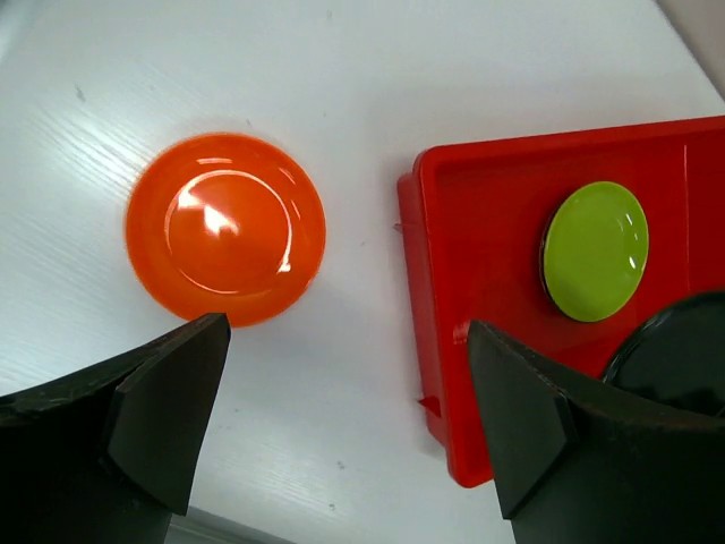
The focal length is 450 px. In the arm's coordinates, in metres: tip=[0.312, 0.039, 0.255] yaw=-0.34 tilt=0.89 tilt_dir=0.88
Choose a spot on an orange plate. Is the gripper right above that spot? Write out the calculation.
Orange plate: pixel (224, 215)
Where the gripper would land: (246, 279)
Gap right in the picture ~ -0.016 m
Gap up in the picture ~ 0.053 m
Picture right, in the arm's axes = (cos(yaw), sin(yaw)) = (cos(-0.34), sin(-0.34)) = (0.943, -0.333)
Picture up, in the arm's axes = (-sin(yaw), cos(yaw)) = (0.333, 0.943)
Move = gap right * picture right + gap up * picture up = -0.016 * (0.943, -0.333) + 0.053 * (0.333, 0.943) = (0.003, 0.055) m
Target = tip + move = (0.312, 0.039) + (0.003, 0.055) = (0.315, 0.094) m
Length of the move = sqrt(0.003**2 + 0.055**2) = 0.055 m
Lined up (within 0.02 m)? 0.055 >= 0.02, so no
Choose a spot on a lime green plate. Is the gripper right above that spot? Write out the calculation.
Lime green plate: pixel (597, 237)
Where the gripper would land: (246, 279)
Gap right in the picture ~ 0.378 m
Gap up in the picture ~ 0.039 m
Picture right, in the arm's axes = (cos(yaw), sin(yaw)) = (cos(-0.34), sin(-0.34)) = (0.943, -0.333)
Picture up, in the arm's axes = (-sin(yaw), cos(yaw)) = (0.333, 0.943)
Move = gap right * picture right + gap up * picture up = 0.378 * (0.943, -0.333) + 0.039 * (0.333, 0.943) = (0.369, -0.089) m
Target = tip + move = (0.312, 0.039) + (0.369, -0.089) = (0.681, -0.050) m
Length of the move = sqrt(0.369**2 + (-0.089)**2) = 0.380 m
Lined up (within 0.02 m)? 0.380 >= 0.02, so no
